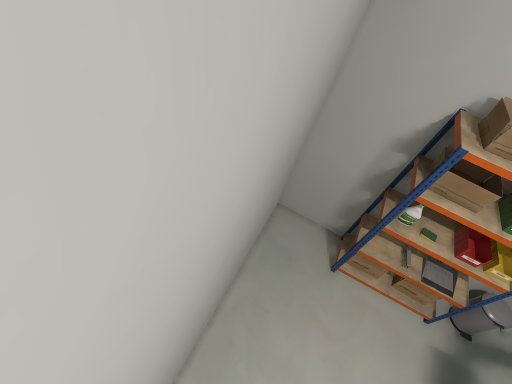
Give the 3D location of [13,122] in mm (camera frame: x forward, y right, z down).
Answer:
(131, -114, -33)

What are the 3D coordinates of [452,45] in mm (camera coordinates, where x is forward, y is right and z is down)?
(1383, 975, -727)

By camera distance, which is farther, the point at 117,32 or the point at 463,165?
the point at 463,165

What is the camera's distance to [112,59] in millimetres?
165

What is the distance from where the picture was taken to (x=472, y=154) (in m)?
1.296

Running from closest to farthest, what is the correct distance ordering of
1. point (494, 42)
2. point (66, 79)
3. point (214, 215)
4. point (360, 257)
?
point (66, 79), point (214, 215), point (494, 42), point (360, 257)

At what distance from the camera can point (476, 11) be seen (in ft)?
4.152

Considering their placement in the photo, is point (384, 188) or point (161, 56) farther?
point (384, 188)

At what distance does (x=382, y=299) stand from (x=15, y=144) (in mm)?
2728

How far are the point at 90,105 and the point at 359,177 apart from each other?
218.5 cm

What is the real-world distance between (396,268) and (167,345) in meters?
1.798

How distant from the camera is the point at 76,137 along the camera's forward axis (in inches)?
6.64

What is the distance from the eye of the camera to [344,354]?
206.7cm

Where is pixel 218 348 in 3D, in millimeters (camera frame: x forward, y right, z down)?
(1925, -259, 1081)

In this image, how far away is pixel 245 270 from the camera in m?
2.303

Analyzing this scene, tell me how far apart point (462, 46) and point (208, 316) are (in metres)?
2.053

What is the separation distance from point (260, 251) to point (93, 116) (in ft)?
7.665

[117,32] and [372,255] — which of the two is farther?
[372,255]

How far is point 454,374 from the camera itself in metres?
2.140

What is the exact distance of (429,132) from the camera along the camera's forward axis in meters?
1.705

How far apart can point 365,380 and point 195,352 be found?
48.17 inches

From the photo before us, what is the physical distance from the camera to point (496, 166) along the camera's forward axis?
1.284 meters

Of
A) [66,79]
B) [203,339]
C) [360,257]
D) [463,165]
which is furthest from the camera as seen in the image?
[360,257]
